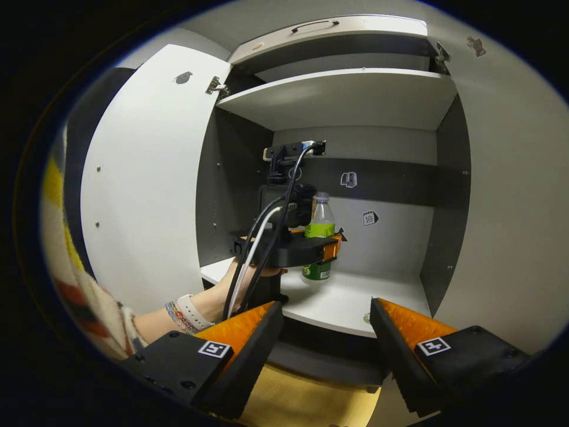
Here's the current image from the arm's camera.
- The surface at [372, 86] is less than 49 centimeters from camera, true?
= yes
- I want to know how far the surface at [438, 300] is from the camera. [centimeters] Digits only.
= 17
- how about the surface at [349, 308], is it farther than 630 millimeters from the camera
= no
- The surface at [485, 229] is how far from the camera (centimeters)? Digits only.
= 10
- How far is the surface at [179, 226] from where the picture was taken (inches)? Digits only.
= 14
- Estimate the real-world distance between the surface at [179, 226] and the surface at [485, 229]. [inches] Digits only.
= 19
